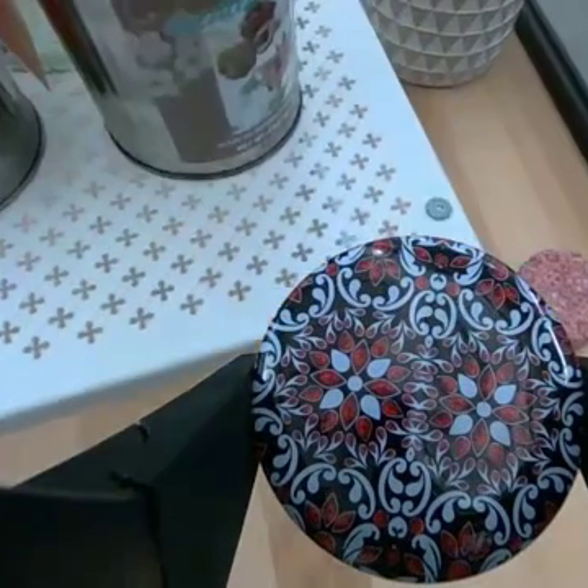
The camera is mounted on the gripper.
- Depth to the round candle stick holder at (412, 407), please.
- 8.9 centimetres
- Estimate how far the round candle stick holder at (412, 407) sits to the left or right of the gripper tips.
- left 0.3 centimetres
